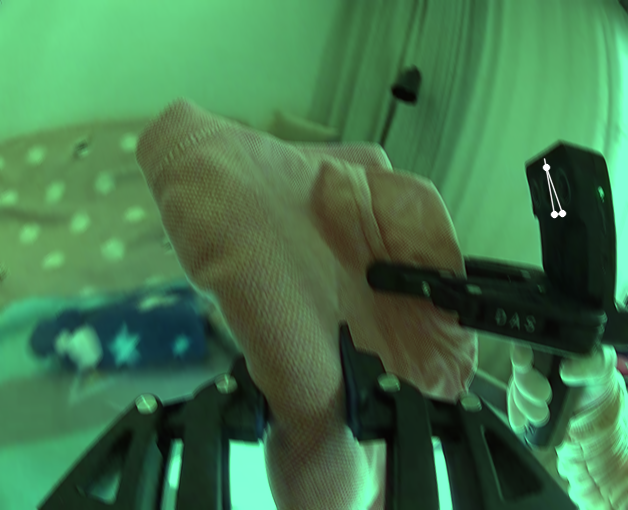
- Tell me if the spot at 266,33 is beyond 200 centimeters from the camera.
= No
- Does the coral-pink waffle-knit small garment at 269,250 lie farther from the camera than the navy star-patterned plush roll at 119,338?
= No
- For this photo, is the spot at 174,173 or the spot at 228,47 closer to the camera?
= spot at 174,173
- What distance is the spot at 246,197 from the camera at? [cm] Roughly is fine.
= 11
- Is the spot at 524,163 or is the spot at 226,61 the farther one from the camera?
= spot at 226,61
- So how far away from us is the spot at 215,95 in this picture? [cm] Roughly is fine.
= 107
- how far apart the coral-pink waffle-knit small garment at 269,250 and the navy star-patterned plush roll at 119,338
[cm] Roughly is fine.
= 39
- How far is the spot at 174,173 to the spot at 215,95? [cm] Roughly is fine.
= 128
